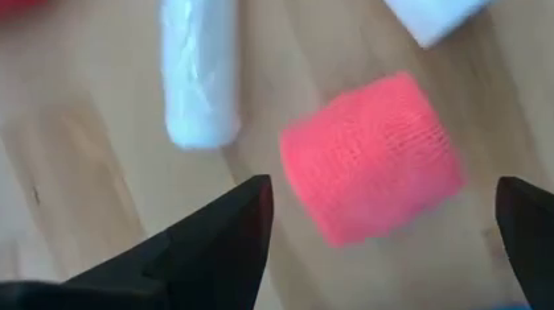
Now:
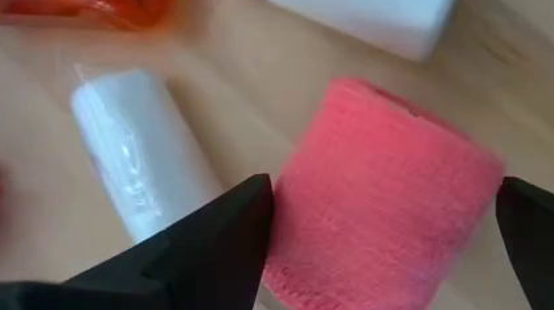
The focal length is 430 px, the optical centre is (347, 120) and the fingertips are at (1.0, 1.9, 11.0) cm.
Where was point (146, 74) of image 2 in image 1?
out of view
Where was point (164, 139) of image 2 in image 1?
[219, 12]
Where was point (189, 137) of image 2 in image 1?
[235, 24]
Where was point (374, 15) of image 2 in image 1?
[414, 3]
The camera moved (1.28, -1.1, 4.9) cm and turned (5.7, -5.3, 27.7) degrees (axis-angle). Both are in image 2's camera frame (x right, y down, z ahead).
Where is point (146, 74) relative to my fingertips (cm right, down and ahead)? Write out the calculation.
In image 1: out of view, so can't triangulate
Estimated depth: about 16.2 cm
Right of the camera = (x - centre x) * depth / focal length = (146 - 347) * 16.2 / 430 = -7.6 cm
Down from the camera = (y - centre y) * depth / focal length = (74 - 120) * 16.2 / 430 = -1.7 cm
Offset = (right, down, depth) - fingertips = (-7.6, -1.7, 16.2) - (1.0, 1.9, 11.0) = (-8.6, -3.6, 5.2) cm
Between the fingers? no
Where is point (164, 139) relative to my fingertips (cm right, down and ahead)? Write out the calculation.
In image 1: (219, 12)
Lens distortion: small
Corrected for the turn = (219, 12) rotated by (-5.7, 5.3, -27.7) degrees = (237, 116)
Shift in x = 237 - 164 = 73 px
Pixels from centre = 237 - 347 = -110 px
Depth = (focal length * move right - pixels from centre * move ahead) / shift = (430 * 1.28 - (-110) * 4.9) / 73 = (550.4 - (-539)) / 73 = 1089.4 / 73 = 14.9 cm
Right of the camera = (x - centre x) * depth / focal length = (164 - 347) * 14.9 / 430 = -6.3 cm
Down from the camera = (y - centre y) * depth / focal length = (139 - 120) * 14.9 / 430 = 0.7 cm
Offset = (right, down, depth) - fingertips = (-6.3, 0.7, 14.9) - (1.0, 1.9, 11.0) = (-7.3, -1.2, 3.9) cm
Between the fingers? no
